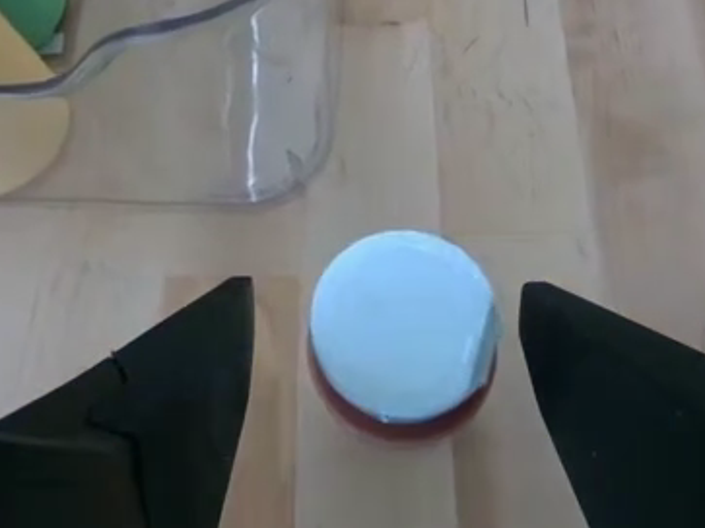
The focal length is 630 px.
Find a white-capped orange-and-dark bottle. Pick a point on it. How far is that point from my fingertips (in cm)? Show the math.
Where the fingertips would meet: at (390, 306), depth ≈ 11.0 cm
White-capped orange-and-dark bottle: at (399, 325), depth ≈ 9.0 cm
Ahead = object depth - fingertip depth = 9.0 - 11.0 = -2.0 cm
Right of the fingertips ≈ -0.1 cm
Down from the fingertips ≈ -0.1 cm
Total distance = sqrt(ahead^2 + right^2 + down^2) = sqrt((-2.0)^2 + (-0.1)^2 + (-0.1)^2) = 2.0 cm
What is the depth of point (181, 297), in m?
0.196
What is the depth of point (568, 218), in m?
0.195
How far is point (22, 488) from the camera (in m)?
0.042
